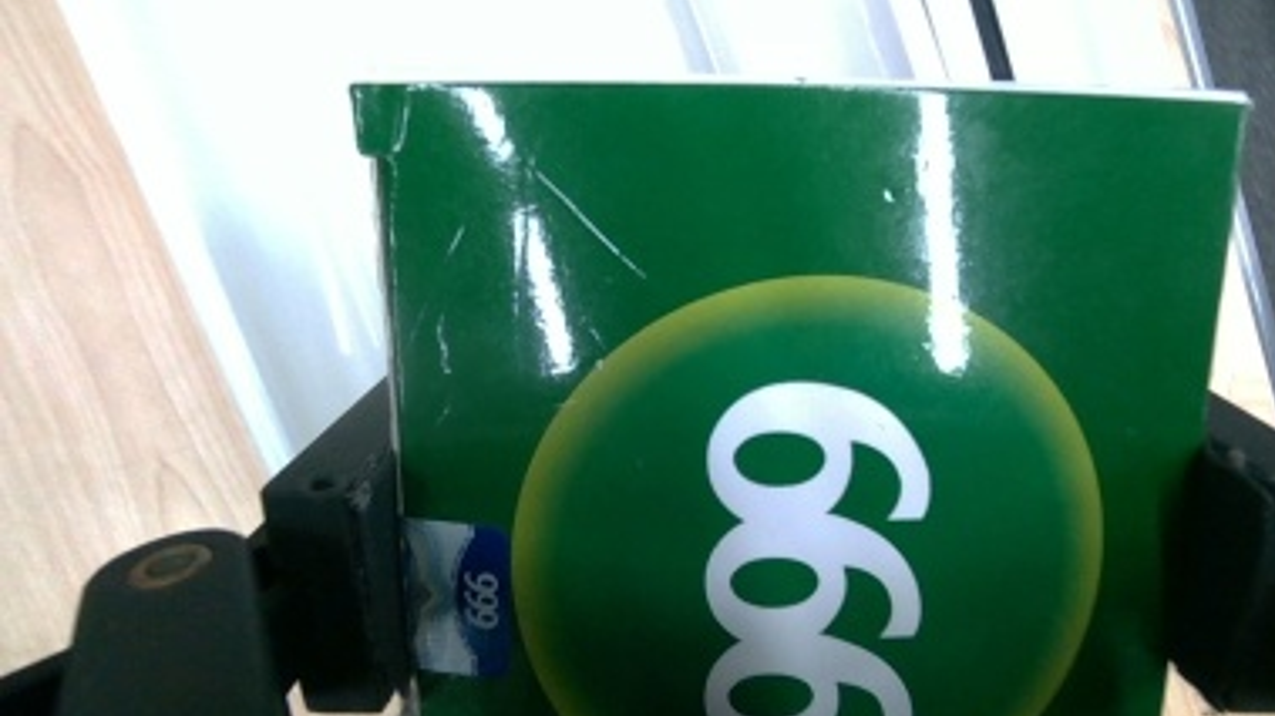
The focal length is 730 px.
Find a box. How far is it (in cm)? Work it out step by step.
Pixel: (809, 361)
Opposite edges: (398, 415), (1202, 415)
Size in pixels = 1202 - 398 = 804 px
Actual size ≈ 7.8 cm
Distance = focal length × actual size / size in pixels = 730 × 7.8 / 804 = 7.1 cm
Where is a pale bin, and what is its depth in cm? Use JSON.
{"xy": [237, 95], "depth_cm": 26.1}
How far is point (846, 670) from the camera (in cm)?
7.4
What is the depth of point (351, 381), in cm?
27.2
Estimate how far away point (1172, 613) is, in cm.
7.5
